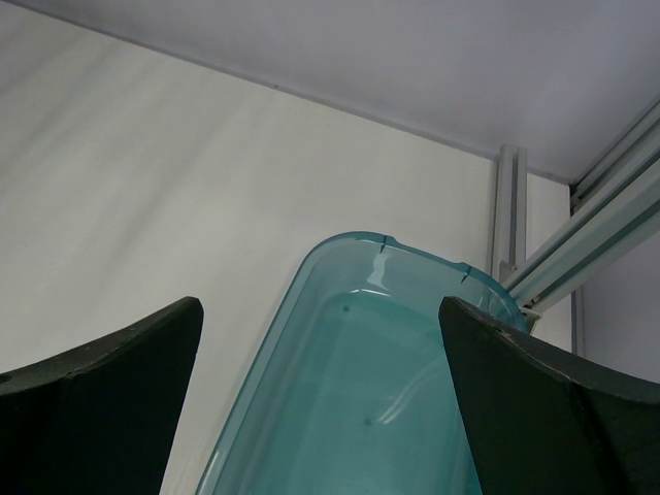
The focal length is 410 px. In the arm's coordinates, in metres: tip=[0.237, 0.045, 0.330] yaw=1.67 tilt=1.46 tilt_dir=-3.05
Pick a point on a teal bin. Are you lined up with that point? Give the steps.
Teal bin: pixel (344, 409)
Where the gripper would land, going straight down: (283, 441)
Error right in the picture ≈ 0.065 m
Error up in the picture ≈ 0.033 m
Picture right, in the arm's axes = (cos(yaw), sin(yaw)) = (cos(1.67), sin(1.67)) = (-0.099, 0.995)
Picture up, in the arm's axes = (-sin(yaw), cos(yaw)) = (-0.995, -0.099)
Move = error right × picture right + error up × picture up = 0.065 × (-0.099, 0.995) + 0.033 × (-0.995, -0.099) = (-0.039, 0.061) m
Goal = tip + move = (0.237, 0.045) + (-0.039, 0.061) = (0.198, 0.106) m
Distance to move = √((-0.039)² + 0.061²) = 0.072 m
Lined up (within 0.02 m)? 0.072 ≥ 0.02, so no
